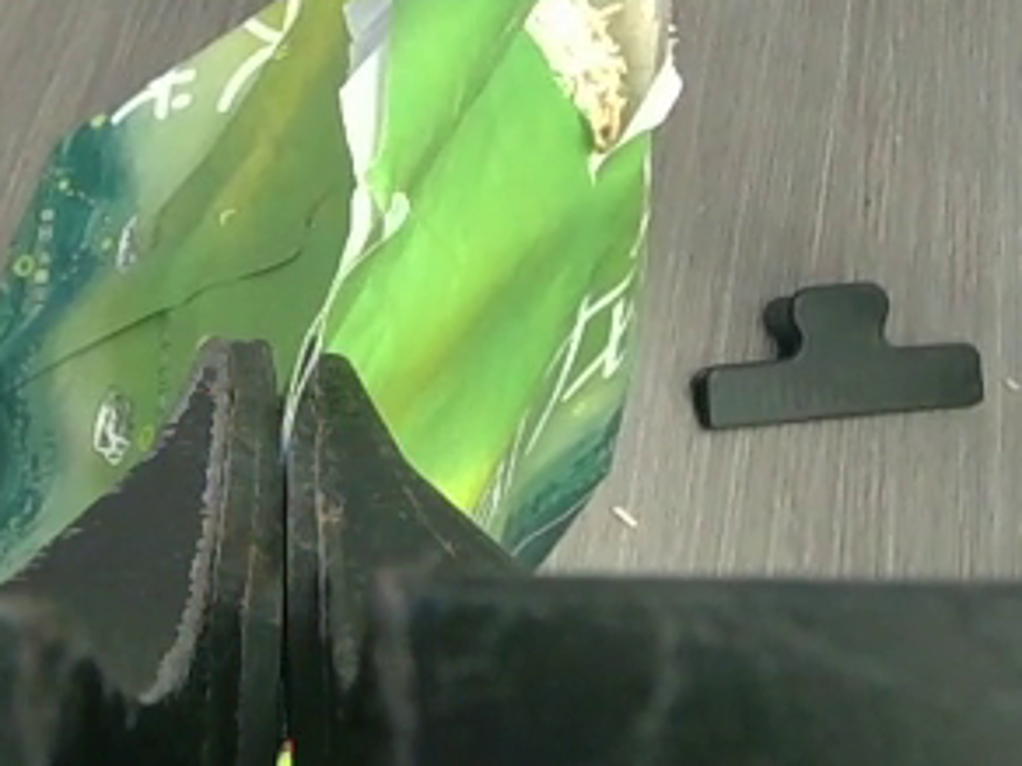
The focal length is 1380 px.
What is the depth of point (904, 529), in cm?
44.6
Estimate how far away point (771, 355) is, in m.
0.470
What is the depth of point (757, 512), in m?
0.444
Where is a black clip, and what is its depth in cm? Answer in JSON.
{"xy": [838, 365], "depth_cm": 45.8}
